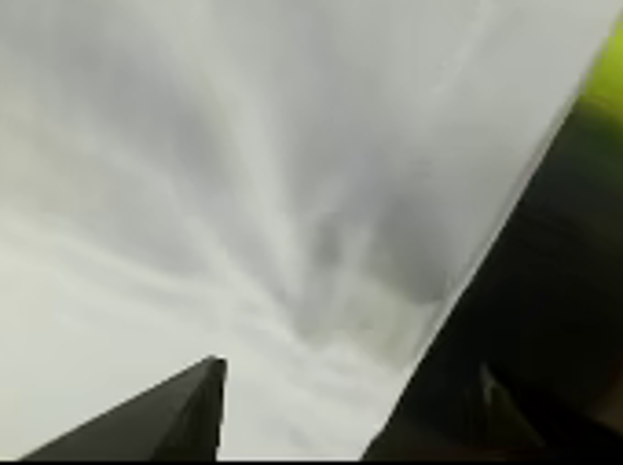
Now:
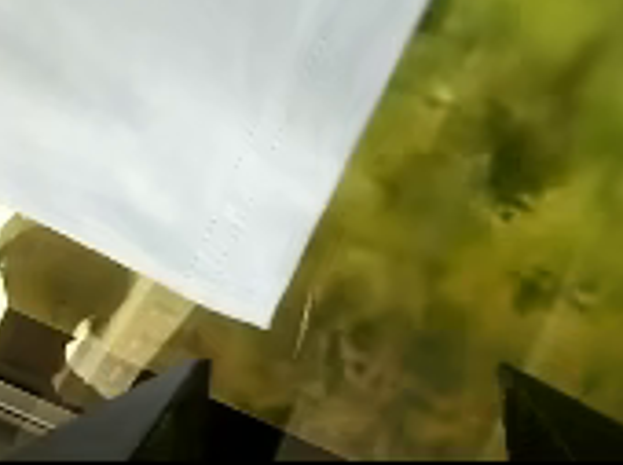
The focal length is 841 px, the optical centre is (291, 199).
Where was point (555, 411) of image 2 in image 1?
on the gripper
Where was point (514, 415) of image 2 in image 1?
on the gripper
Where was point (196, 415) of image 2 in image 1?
on the gripper
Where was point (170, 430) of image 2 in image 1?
on the gripper
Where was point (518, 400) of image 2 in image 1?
on the gripper
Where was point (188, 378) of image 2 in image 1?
on the gripper
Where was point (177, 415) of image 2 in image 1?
on the gripper
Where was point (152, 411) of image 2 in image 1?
on the gripper
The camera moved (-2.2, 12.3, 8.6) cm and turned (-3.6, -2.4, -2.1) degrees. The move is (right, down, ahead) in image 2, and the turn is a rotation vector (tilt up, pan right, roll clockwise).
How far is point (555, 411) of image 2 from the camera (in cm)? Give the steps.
Match in image 1: it moves with the camera, so can't triangulate
Depth ≈ 13.5 cm
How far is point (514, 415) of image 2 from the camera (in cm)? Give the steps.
Match in image 1: it moves with the camera, so can't triangulate
Depth ≈ 14.8 cm
